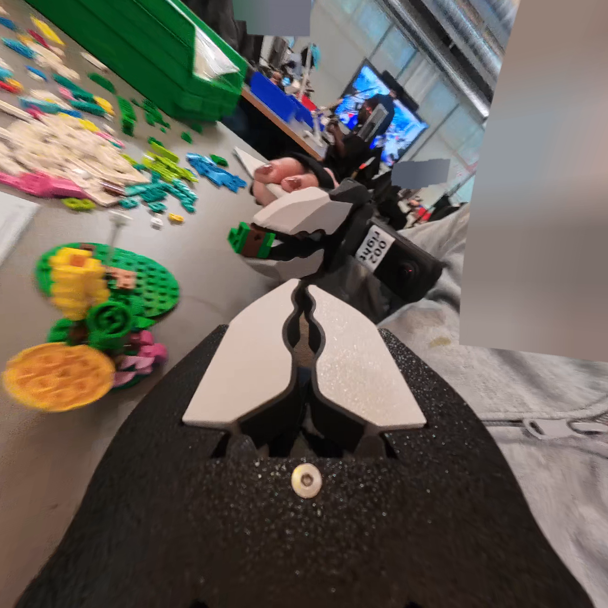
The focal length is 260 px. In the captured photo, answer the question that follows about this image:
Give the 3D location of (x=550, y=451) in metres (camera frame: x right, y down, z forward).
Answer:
(0.143, 0.085, 0.148)

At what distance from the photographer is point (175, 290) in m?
0.203

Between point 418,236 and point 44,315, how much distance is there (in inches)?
15.70

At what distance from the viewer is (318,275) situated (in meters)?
0.242

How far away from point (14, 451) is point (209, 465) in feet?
0.381

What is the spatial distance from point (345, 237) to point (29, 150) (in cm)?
25.7

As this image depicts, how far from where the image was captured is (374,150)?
2.847 meters

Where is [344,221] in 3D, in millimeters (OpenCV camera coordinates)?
(33, -68, 211)

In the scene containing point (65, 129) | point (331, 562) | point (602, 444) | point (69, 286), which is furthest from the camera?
point (65, 129)

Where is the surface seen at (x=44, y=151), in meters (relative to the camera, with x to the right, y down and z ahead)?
(-0.209, -0.123, 0.205)

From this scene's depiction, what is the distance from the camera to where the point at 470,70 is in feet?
14.444

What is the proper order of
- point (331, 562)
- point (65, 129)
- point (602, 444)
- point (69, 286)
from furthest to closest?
point (65, 129) → point (602, 444) → point (69, 286) → point (331, 562)

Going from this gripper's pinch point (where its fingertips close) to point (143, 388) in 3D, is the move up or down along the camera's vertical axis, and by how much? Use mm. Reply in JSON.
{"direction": "down", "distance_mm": 58}

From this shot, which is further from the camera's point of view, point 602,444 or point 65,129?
point 65,129

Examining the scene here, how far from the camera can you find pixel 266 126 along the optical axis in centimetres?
163.0

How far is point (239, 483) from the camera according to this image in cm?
4.9

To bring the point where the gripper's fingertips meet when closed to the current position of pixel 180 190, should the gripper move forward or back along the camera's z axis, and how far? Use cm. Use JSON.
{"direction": "forward", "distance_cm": 15.7}

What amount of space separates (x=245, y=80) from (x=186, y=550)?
84.85 inches

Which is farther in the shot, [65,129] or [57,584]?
[65,129]

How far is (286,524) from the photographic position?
44 millimetres

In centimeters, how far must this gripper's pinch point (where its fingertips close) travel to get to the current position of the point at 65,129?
28.7

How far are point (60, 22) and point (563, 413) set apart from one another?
0.757 metres

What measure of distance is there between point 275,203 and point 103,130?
0.949 feet

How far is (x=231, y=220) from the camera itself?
0.334 meters

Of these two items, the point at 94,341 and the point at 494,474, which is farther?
the point at 94,341

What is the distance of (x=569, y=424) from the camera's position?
0.488ft

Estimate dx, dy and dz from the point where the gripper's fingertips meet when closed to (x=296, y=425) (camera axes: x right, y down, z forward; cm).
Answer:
(-0.6, 10.2, 5.2)
